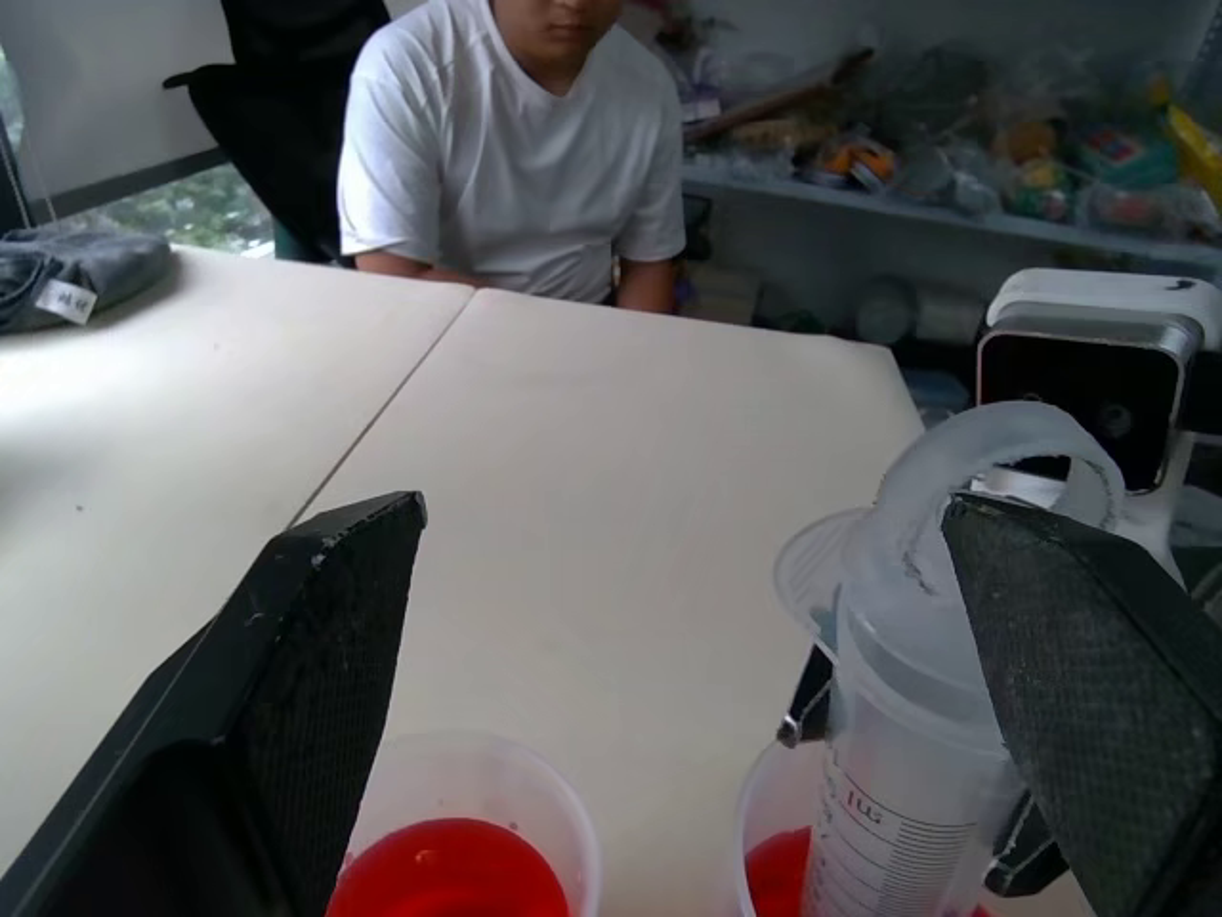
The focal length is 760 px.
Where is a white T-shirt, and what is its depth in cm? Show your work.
Position in the image: (518, 155)
Opposite edges: (346, 118), (679, 176)
Span in pixels = √((679 − 346)² + (176 − 118)²) = 338 px
Real span ≈ 45.1 cm
Depth = focal length × real span ÷ span in pixels = 760 × 45.1 ÷ 338 = 101.4 cm
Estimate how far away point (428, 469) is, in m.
0.46
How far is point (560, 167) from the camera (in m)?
0.97
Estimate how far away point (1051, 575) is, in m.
0.08
